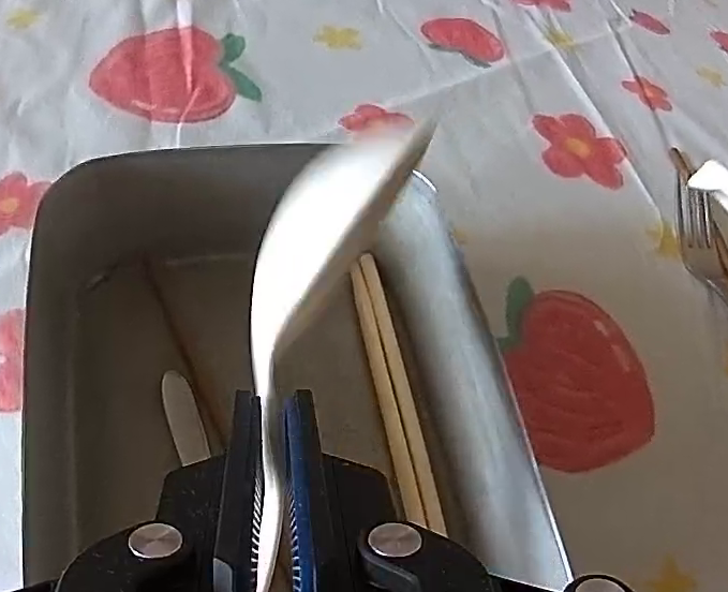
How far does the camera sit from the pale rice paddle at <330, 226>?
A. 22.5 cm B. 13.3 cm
B

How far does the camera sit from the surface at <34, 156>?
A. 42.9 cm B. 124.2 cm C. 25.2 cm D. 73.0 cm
C

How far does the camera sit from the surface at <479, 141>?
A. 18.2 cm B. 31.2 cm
B

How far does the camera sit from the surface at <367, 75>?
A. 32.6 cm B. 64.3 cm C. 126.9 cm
A

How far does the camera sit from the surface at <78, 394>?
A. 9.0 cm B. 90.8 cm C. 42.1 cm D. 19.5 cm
D

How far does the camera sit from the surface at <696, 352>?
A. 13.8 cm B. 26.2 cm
B

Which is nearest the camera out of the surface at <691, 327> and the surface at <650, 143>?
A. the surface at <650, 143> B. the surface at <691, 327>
B

